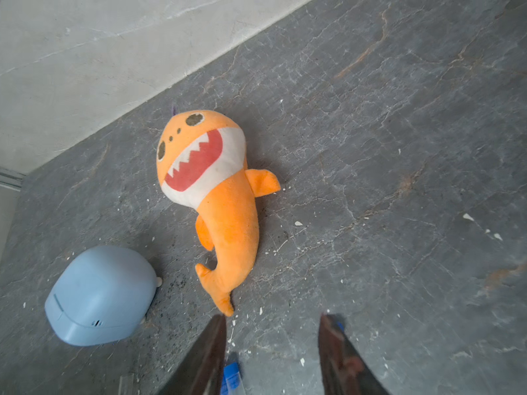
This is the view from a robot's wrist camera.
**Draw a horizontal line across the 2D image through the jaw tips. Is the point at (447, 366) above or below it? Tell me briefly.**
In the 2D image, the point at (447, 366) is below the jaw tips.

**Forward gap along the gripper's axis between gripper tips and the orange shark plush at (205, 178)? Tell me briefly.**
0.155 m in the pointing direction.

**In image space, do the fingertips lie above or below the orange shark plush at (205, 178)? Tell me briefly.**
The fingertips appear below the orange shark plush at (205, 178) in the image.

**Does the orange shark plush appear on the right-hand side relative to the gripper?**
No.

